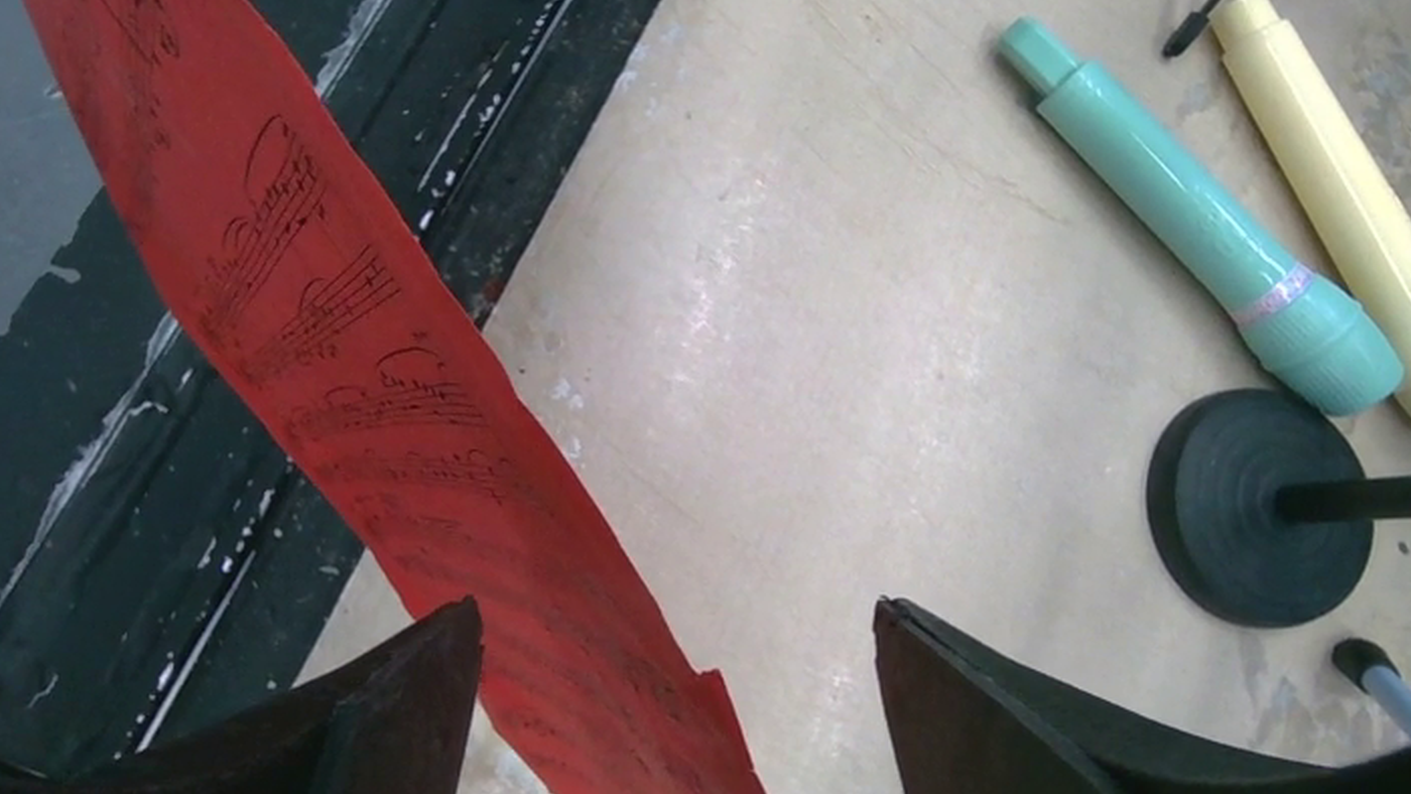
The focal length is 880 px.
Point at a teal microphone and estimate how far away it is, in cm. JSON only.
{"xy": [1202, 214], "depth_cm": 39.0}
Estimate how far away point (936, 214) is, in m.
0.401
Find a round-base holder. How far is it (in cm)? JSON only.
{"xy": [1256, 506], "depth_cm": 38.6}
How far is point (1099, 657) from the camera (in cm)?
38.1
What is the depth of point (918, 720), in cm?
11.8
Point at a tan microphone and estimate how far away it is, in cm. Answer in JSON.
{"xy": [1363, 214], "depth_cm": 40.8}
